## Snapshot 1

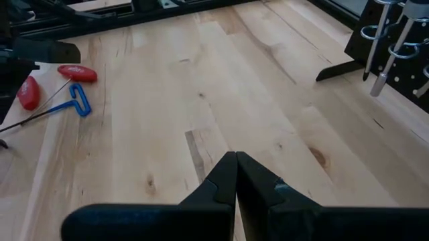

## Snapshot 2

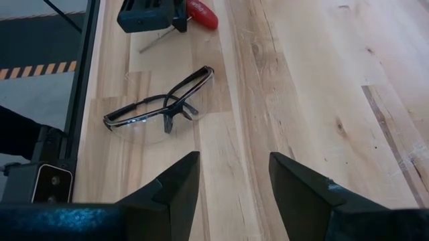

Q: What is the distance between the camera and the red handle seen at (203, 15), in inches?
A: about 12.6 in
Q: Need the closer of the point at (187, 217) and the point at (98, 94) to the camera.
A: the point at (187, 217)
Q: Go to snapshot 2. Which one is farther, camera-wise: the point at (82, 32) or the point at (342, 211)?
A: the point at (82, 32)
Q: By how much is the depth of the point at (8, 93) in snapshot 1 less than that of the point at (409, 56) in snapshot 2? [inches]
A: 3.0 in
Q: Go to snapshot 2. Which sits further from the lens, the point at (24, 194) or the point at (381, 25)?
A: the point at (381, 25)
